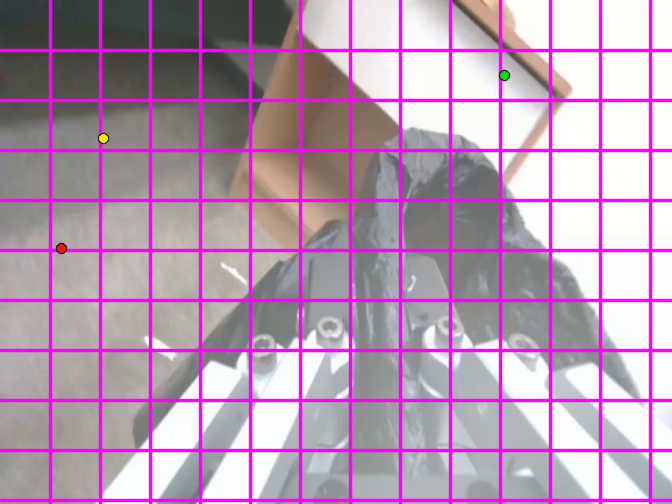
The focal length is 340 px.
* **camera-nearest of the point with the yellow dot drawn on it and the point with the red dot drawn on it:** point with the red dot drawn on it
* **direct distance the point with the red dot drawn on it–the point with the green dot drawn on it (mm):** 617
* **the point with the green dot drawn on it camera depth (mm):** 476
